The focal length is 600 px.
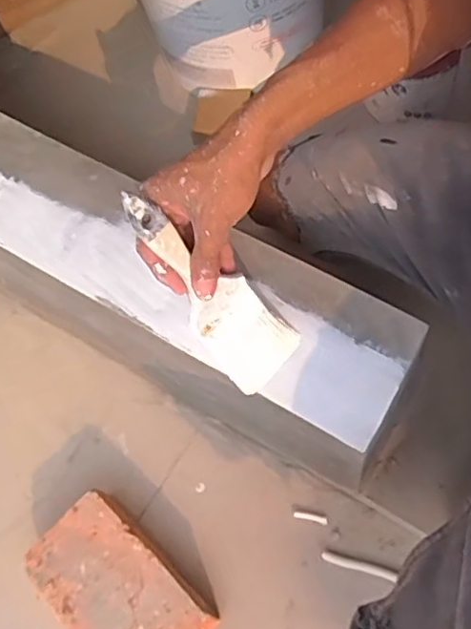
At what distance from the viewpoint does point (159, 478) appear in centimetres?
74.8

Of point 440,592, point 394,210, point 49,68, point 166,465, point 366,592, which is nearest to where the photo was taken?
point 440,592

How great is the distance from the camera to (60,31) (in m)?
1.04

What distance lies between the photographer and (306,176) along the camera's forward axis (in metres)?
0.66

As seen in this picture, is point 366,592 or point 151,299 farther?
point 366,592

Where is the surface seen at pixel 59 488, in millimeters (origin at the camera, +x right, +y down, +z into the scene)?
(-196, 192, 753)

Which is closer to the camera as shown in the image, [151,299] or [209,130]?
[151,299]

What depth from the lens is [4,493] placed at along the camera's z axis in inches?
31.05

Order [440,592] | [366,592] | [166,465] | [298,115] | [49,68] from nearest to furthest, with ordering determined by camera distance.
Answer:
[440,592]
[298,115]
[366,592]
[166,465]
[49,68]

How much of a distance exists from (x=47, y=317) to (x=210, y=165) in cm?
47.9

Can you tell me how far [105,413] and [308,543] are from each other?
11.34 inches

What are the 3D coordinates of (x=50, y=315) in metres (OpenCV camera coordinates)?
(-0.238, -0.005, 0.831)

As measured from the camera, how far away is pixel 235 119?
434 millimetres

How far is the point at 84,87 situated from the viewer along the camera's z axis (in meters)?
1.07

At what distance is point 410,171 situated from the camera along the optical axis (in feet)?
1.79

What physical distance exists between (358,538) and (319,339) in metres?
0.27

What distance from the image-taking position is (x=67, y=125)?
3.451 ft

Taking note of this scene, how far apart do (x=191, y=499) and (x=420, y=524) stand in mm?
258

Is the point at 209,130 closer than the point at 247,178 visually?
No

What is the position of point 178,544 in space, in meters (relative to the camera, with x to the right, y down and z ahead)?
(-0.058, 0.248, 0.719)

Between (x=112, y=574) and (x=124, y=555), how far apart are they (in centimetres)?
1.9

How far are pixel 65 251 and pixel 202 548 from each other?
0.36m

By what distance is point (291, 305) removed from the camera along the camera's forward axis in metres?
0.56
